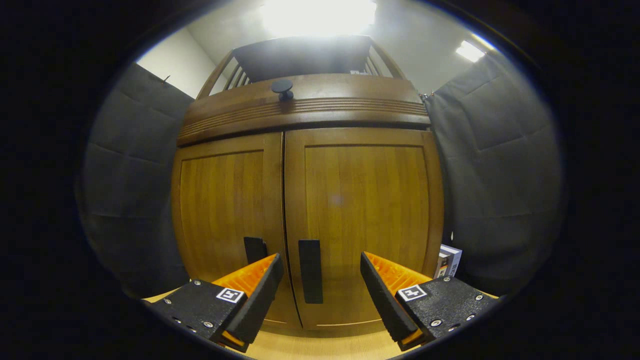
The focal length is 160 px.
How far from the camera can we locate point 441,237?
0.220 metres

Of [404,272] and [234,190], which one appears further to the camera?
[234,190]

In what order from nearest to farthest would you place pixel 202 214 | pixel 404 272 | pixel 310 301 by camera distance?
pixel 404 272 → pixel 310 301 → pixel 202 214

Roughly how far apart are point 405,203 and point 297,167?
18.4cm

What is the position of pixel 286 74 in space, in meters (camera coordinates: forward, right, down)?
(0.603, -0.171, -0.606)

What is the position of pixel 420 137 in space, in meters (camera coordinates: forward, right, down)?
(0.241, 0.180, -0.096)

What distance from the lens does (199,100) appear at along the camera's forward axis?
268 millimetres

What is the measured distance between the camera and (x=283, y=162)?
0.247 m

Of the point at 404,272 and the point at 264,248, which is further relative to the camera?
the point at 264,248

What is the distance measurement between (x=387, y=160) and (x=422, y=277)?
20.4cm

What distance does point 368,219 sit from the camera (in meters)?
0.232

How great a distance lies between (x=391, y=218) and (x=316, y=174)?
142 mm

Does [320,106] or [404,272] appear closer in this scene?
[404,272]

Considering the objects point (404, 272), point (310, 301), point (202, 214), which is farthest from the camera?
point (202, 214)

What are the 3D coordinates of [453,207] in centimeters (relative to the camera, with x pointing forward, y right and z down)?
(65.4, 72.9, 14.9)

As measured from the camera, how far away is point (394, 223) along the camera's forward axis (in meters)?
0.230

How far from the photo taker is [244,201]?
240mm

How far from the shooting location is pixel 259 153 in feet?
0.812

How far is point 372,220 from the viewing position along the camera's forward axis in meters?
0.232

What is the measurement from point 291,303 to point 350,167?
30.8cm

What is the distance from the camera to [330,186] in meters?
0.239

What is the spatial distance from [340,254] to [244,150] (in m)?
0.251

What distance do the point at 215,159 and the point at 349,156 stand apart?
0.788ft
